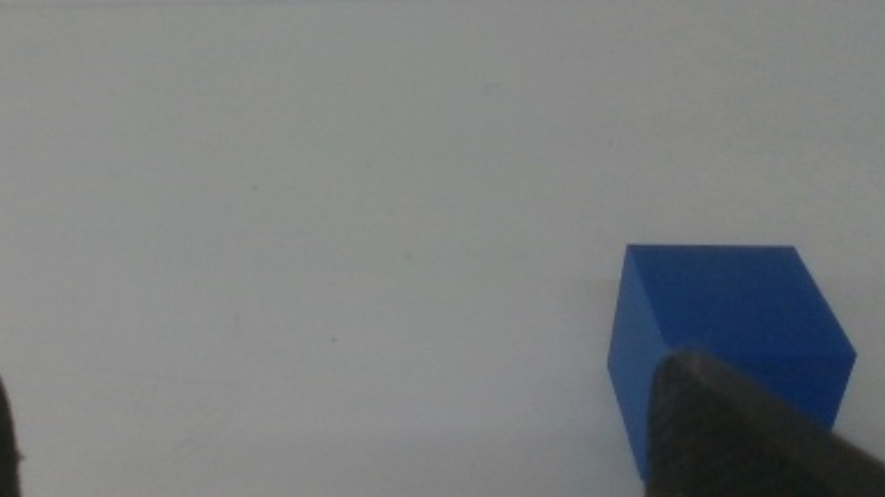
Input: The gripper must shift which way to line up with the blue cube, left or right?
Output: right
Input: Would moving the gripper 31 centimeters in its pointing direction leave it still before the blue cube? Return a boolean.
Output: False
